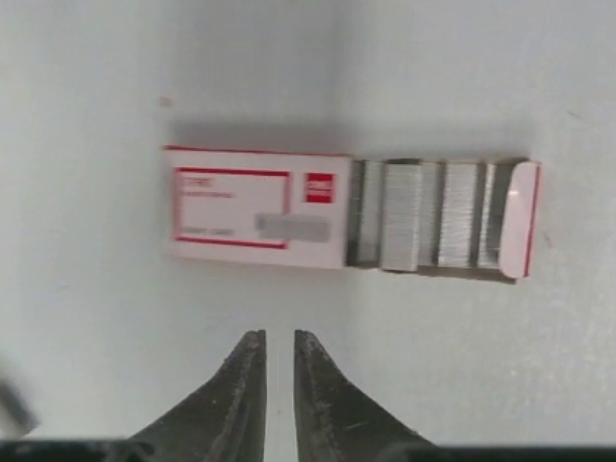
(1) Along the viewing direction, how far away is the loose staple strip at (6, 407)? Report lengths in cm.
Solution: Judging by eye, the loose staple strip at (6, 407) is 24 cm from the camera.
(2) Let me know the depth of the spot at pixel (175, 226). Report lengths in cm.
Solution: From the lens, the spot at pixel (175, 226) is about 21 cm away.
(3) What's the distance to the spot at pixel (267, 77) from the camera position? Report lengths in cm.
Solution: Looking through the camera, the spot at pixel (267, 77) is about 21 cm away.
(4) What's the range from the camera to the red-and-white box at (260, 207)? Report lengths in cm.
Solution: Judging by eye, the red-and-white box at (260, 207) is 20 cm from the camera.
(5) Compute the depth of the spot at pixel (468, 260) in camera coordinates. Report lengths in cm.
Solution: From where the picture was taken, the spot at pixel (468, 260) is about 20 cm away.
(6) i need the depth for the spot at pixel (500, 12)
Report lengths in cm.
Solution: The spot at pixel (500, 12) lies at roughly 19 cm from the camera.
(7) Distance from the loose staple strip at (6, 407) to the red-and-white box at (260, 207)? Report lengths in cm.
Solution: The vector from the red-and-white box at (260, 207) to the loose staple strip at (6, 407) has a length of 15 cm.
